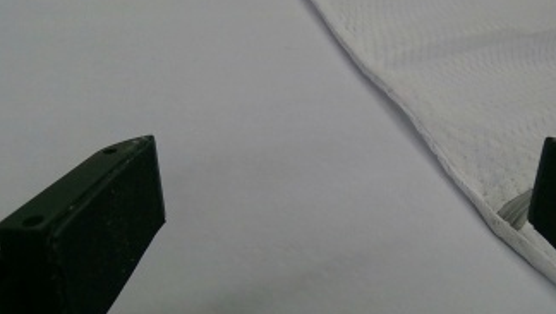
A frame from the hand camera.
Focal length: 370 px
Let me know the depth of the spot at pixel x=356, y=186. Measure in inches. 6.8 in
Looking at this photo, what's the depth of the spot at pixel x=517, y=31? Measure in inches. 11.2 in
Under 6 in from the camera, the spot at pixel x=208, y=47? no
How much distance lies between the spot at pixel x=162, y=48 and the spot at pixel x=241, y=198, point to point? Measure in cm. 11.5 cm
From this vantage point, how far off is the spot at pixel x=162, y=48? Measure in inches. 8.8 in
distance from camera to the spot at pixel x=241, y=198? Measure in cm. 16.5 cm
